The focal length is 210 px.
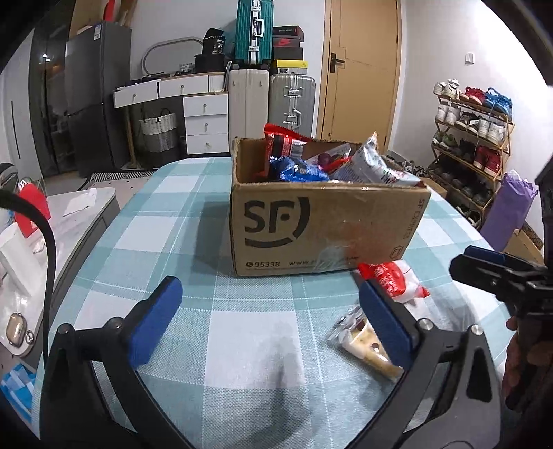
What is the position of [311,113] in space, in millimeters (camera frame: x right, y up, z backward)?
(348, 908, -1672)

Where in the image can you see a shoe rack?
(474, 138)

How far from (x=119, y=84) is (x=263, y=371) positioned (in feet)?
9.027

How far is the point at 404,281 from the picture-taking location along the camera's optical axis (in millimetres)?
208

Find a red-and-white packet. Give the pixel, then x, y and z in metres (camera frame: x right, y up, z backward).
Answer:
[394,280], at (0.143, -0.072, -0.209)

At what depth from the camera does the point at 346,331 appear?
176 mm

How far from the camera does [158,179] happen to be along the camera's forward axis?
467 millimetres

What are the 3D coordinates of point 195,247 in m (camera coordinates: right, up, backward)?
(-0.107, -0.042, -0.286)

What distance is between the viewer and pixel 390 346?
0.227ft

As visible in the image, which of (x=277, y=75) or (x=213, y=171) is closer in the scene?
(x=213, y=171)

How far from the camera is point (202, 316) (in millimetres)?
200

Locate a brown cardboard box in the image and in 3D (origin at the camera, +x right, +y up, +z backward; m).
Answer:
(325,225), at (0.054, -0.007, -0.210)

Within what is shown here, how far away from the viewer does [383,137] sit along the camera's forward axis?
101.42 inches

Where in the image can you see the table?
[242,345]

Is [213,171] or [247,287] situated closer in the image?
[247,287]

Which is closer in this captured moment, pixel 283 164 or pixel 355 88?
pixel 283 164

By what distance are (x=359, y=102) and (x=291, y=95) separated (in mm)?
1323

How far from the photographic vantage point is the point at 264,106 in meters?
1.637

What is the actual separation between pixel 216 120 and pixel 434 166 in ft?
6.909

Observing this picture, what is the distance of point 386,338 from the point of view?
0.074 metres

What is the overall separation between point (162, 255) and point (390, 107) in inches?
124.52
